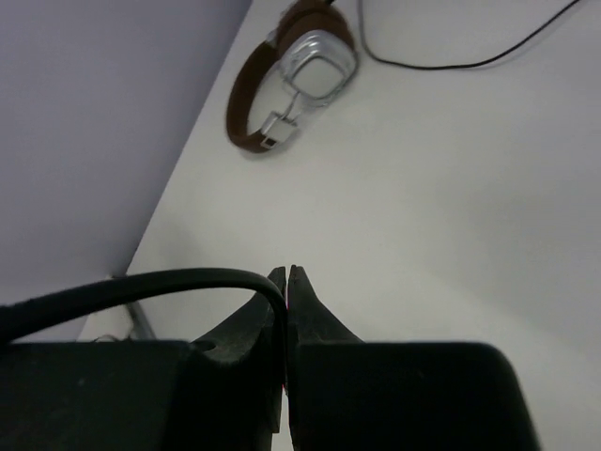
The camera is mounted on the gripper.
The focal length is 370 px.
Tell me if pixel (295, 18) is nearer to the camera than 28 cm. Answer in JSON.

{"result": false}

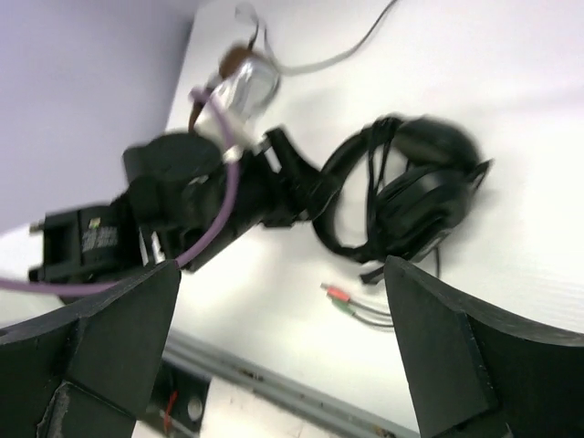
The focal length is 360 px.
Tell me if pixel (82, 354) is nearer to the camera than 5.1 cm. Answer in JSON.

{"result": false}

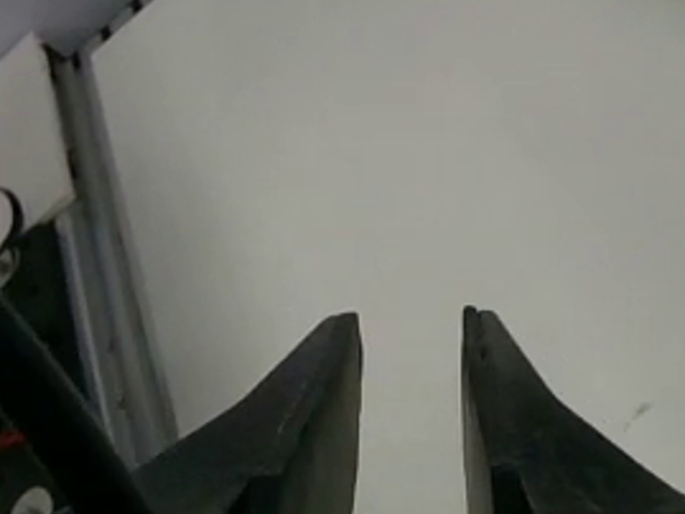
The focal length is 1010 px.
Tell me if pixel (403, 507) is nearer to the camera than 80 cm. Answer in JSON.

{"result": true}

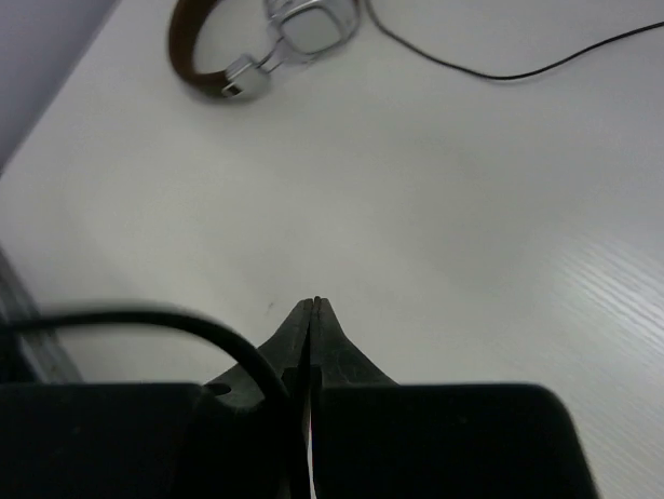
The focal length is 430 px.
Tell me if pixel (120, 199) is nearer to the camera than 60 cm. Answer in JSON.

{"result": true}

